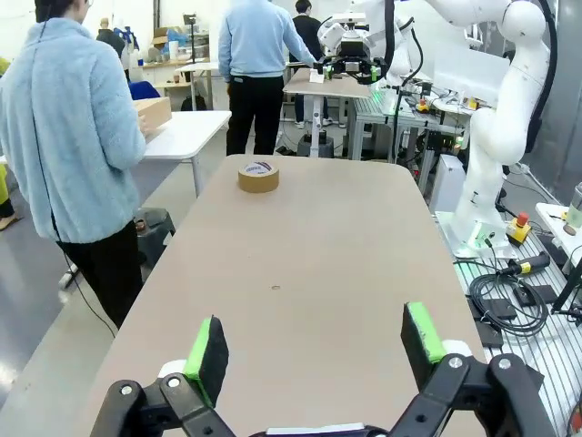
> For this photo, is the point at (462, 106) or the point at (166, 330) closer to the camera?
The point at (166, 330) is in front.
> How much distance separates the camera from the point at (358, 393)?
That's 401mm.
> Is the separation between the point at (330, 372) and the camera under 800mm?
yes
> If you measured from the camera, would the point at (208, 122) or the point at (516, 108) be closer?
The point at (516, 108) is in front.
